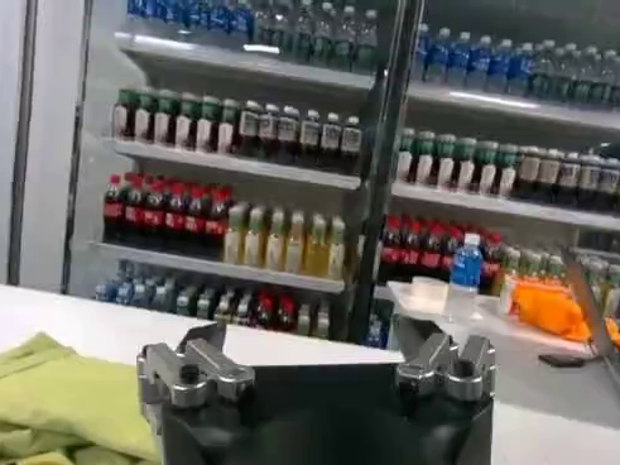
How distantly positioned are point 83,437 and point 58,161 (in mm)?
1974

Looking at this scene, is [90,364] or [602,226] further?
[602,226]

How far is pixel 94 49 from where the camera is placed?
1.32m

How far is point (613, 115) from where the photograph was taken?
1.46 metres

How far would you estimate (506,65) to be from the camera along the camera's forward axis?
1446mm

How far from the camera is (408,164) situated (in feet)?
4.67

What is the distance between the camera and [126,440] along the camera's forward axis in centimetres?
33.5

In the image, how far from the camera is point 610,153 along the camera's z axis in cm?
155.3

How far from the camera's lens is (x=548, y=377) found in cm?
71.7

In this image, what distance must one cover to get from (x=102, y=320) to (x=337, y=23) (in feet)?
4.00

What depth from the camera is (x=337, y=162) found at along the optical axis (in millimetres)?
1464

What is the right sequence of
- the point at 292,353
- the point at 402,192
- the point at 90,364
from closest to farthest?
1. the point at 90,364
2. the point at 292,353
3. the point at 402,192

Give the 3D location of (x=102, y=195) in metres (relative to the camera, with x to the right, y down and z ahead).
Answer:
(-0.742, -0.132, 1.481)

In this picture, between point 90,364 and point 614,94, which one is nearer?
point 90,364

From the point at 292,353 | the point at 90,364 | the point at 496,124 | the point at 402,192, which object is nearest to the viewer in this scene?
the point at 90,364

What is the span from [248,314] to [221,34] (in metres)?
0.96

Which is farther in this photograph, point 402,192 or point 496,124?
point 496,124

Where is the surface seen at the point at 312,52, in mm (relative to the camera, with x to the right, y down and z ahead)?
(7, -614, 1440)

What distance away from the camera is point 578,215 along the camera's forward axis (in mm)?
1432

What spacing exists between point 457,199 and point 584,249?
624mm

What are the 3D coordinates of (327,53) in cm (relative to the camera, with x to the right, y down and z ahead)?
(5.9, -60.9, 143.8)

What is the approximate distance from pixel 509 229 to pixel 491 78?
1.925 feet

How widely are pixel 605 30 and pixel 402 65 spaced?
2.739 feet
